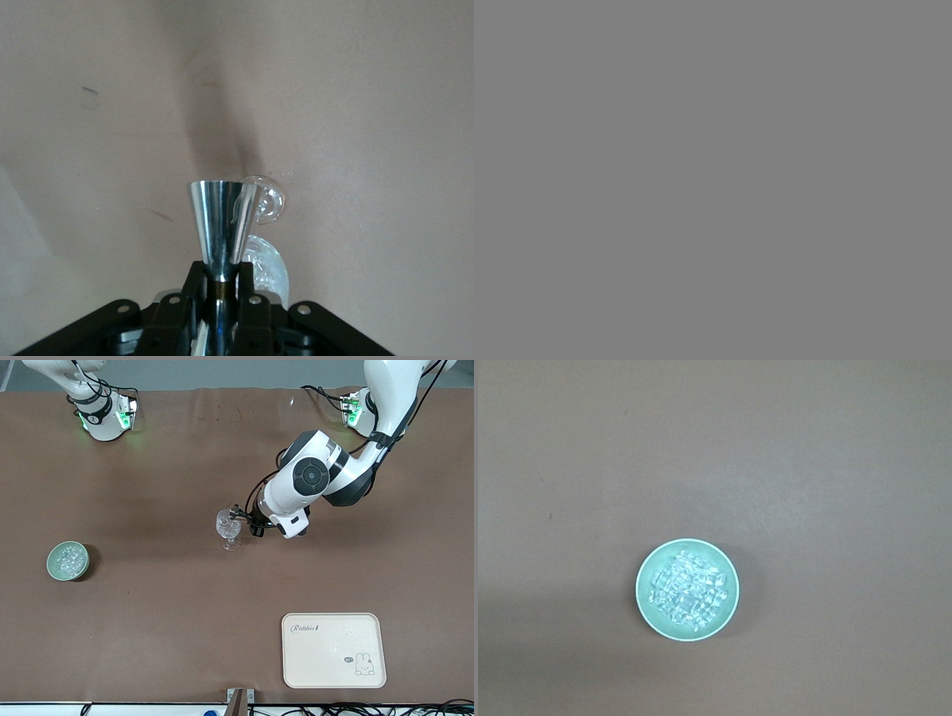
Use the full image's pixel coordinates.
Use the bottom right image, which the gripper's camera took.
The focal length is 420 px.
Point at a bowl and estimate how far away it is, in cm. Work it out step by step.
Pixel: (650, 612)
Edge pixels: (635, 590), (739, 590)
Span in the image = 739 - 635 = 104 px
True span ≈ 13.8 cm
Depth = focal length × true span / span in the image = 420 × 13.8 / 104 = 55.7 cm
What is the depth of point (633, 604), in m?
0.60
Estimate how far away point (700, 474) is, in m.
0.57
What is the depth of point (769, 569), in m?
0.59
